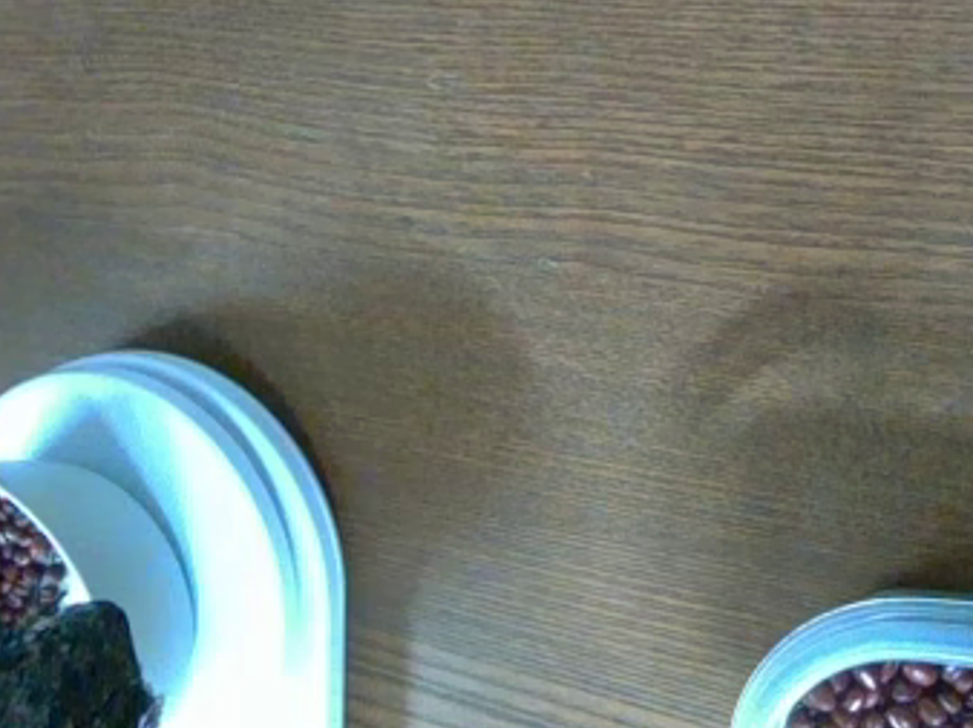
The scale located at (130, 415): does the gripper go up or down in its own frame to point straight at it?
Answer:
down
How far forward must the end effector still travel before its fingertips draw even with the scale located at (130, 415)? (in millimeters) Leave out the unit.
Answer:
184
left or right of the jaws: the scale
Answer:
left
